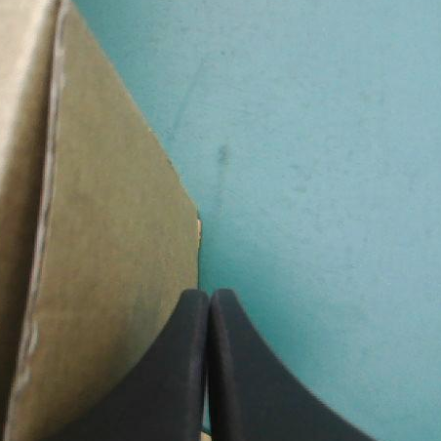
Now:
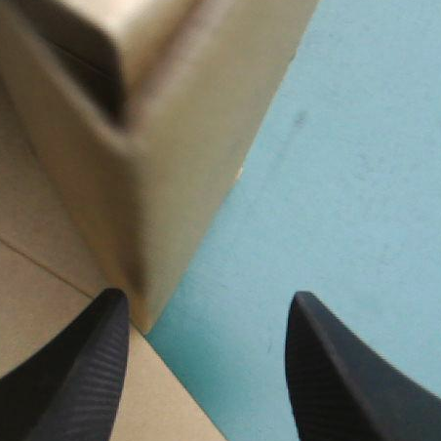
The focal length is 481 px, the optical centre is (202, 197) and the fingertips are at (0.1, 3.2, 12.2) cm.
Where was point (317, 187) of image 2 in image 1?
[262, 218]
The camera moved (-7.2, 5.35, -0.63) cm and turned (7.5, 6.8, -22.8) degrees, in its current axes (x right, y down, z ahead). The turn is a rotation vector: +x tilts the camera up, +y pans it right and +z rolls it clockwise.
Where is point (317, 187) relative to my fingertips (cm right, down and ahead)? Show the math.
Same point in image 1: (262, 218)
Lens distortion: small
With the camera's turn undone = (262, 218) rotated by (-7.5, -6.8, 22.8) degrees = (181, 291)
Disparity in x = 181 - 317 = -136 px
Pixels from centre = 181 - 202 = -21 px
Depth = (focal length * move right - pixels from centre * move ahead) / disparity = (481 * (-7.2) - (-21) * (-0.63)) / (-136) = (-3463.2 - 13.23) / (-136) = -3476.43 / (-136) = 25.6 cm
Right of the camera = (x - centre x) * depth / focal length = (317 - 202) * 25.6 / 481 = 6.1 cm
Down from the camera = (y - centre y) * depth / focal length = (187 - 197) * 25.6 / 481 = -0.5 cm
Offset = (right, down, depth) - fingertips = (6.1, -0.5, 25.6) - (0.1, 3.2, 12.2) = (6.0, -3.7, 13.4) cm
Would closing now pinch that exact spot? no
